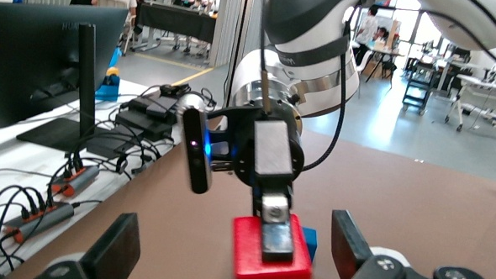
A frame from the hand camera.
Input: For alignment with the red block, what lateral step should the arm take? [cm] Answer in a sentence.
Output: The lateral offset of the red block from the gripper fingertips is 0.9 centimetres to the right.
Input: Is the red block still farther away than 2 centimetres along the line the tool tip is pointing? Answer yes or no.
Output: yes
